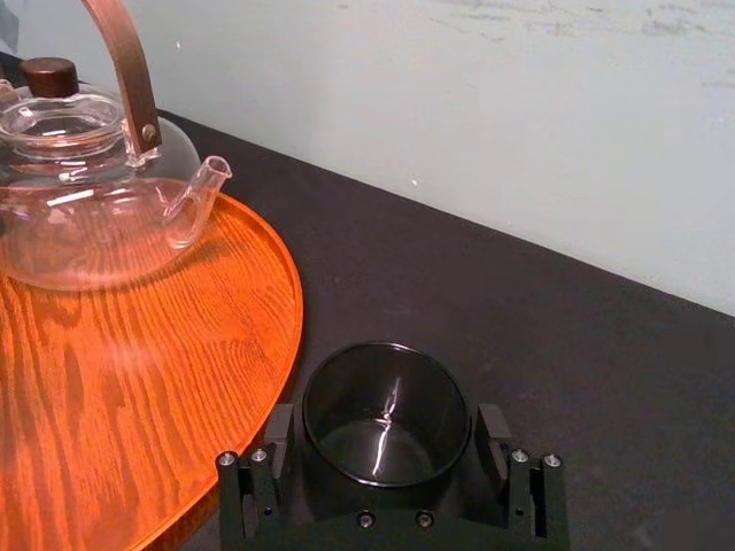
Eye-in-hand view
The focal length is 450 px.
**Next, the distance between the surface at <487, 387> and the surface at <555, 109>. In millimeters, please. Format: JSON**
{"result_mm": 213}

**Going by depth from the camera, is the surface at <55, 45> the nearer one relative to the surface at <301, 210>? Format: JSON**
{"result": false}

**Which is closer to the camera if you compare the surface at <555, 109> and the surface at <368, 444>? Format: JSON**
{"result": "surface at <368, 444>"}

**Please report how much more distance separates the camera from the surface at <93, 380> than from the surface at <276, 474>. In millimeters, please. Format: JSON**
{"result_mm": 90}

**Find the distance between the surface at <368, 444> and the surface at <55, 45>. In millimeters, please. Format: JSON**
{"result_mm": 677}

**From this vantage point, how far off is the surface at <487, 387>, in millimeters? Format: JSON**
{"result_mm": 261}

